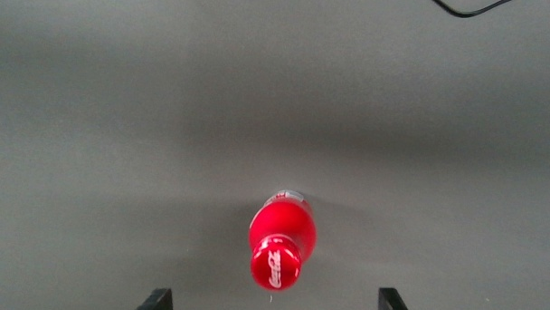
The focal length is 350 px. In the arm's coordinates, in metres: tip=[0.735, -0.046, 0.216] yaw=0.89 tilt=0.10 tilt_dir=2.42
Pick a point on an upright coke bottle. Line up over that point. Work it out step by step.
Upright coke bottle: pixel (283, 242)
Spot straight below the gripper: (276, 266)
Error right in the image ≈ 0.004 m
Error up in the image ≈ 0.012 m
Image right, in the arm's axes = (cos(yaw), sin(yaw)) = (cos(0.89), sin(0.89)) = (0.629, 0.777)
Image up, in the arm's axes = (-sin(yaw), cos(yaw)) = (-0.777, 0.629)
Move = error right * image right + error up * image up = 0.004 * (0.629, 0.777) + 0.012 * (-0.777, 0.629) = (-0.007, 0.011) m
Goal = tip + move = (0.735, -0.046) + (-0.007, 0.011) = (0.728, -0.035) m
Length of the move = sqrt((-0.007)^2 + 0.011^2) = 0.013 m
Lined up to begin with (within 0.02 m)? 0.013 < 0.02, so yes
